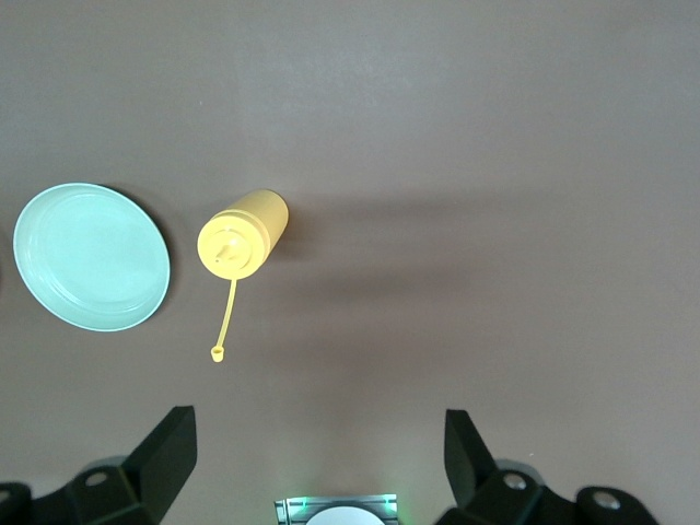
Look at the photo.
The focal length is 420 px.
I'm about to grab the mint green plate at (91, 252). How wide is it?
Something like 203 millimetres.
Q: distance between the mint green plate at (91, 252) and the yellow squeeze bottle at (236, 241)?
roughly 303 millimetres
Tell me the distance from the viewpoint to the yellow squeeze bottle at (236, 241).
Roughly 377 millimetres.
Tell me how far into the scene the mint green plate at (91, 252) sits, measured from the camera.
The camera is 557 millimetres from the mint green plate at (91, 252).
